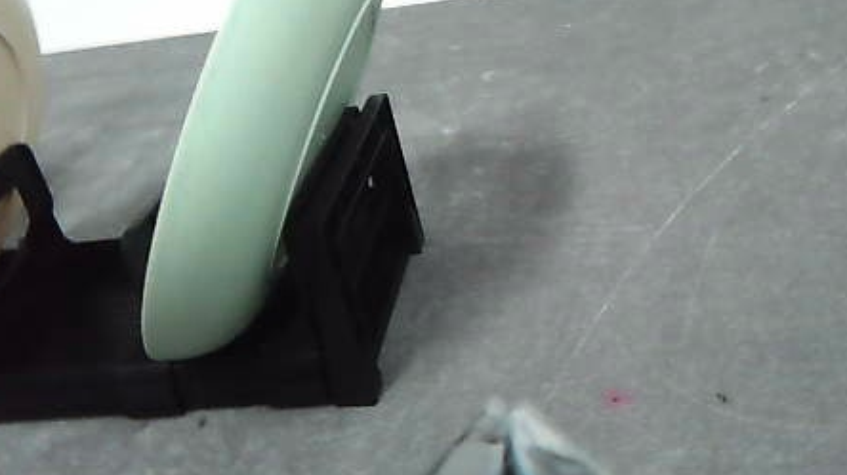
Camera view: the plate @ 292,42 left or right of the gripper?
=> left
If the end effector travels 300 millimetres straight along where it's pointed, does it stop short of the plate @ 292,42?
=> no
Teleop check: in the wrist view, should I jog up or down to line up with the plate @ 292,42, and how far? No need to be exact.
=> up: 43 millimetres
